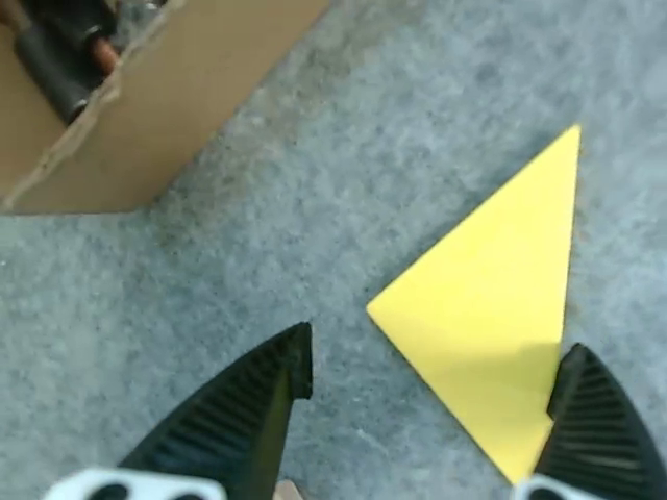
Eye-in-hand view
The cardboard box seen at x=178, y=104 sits 12.6 centimetres from the camera.
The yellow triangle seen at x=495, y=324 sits 12.4 centimetres from the camera.
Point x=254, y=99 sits 14.7 centimetres from the camera.
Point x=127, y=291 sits 16.9 centimetres from the camera.
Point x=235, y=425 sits 8.8 centimetres from the camera.
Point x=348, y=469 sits 14.5 centimetres from the camera.
